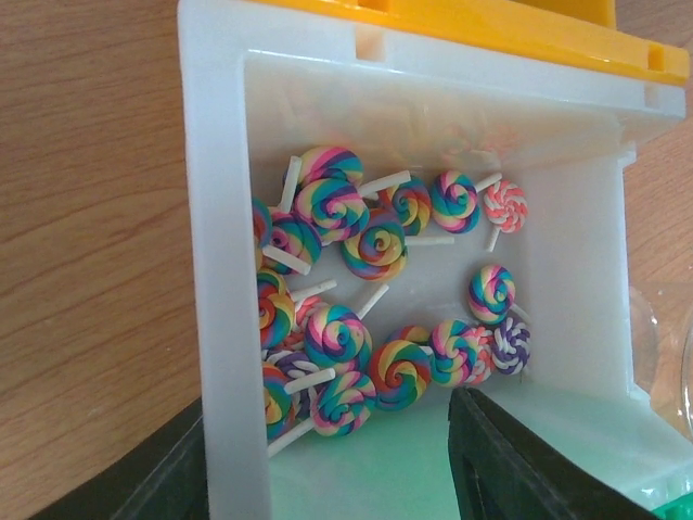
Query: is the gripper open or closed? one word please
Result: open
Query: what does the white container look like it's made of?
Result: plastic
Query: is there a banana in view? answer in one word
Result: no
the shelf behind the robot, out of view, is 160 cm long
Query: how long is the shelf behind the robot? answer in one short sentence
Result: the shelf is 160 cm long.
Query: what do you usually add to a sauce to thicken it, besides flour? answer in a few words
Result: a cornstarch slurry
Query: Need to know if the spot near (487, 26) is further from the camera than the white bin near (217, 216). Write 1 for yes and 0 for no.
Result: 1
Query: The point at (113, 304) — depth? Reply in plain English.
Result: That's 0.133 m.
